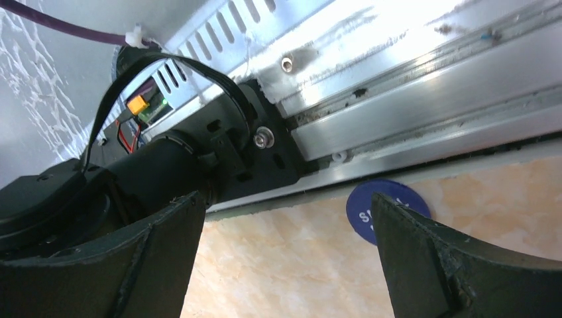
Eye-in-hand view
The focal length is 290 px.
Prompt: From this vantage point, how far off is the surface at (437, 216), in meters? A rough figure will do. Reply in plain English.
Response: Seen from the camera, the surface at (437, 216) lies at a depth of 0.15 meters.

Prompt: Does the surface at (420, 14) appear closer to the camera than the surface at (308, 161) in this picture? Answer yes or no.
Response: yes

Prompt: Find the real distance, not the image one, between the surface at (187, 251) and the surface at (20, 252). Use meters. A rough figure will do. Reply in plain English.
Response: The vector from the surface at (187, 251) to the surface at (20, 252) has a length of 0.07 meters.

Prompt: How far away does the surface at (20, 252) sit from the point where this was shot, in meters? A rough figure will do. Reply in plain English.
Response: Seen from the camera, the surface at (20, 252) lies at a depth of 0.12 meters.

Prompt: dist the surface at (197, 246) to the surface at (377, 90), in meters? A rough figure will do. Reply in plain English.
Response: The distance from the surface at (197, 246) to the surface at (377, 90) is 0.12 meters.

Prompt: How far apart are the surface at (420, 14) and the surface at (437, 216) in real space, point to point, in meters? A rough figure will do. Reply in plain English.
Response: The estimated distance from the surface at (437, 216) to the surface at (420, 14) is 0.10 meters.

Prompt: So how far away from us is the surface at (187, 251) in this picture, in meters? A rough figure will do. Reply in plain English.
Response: Along the camera's viewing axis, the surface at (187, 251) is 0.12 meters out.

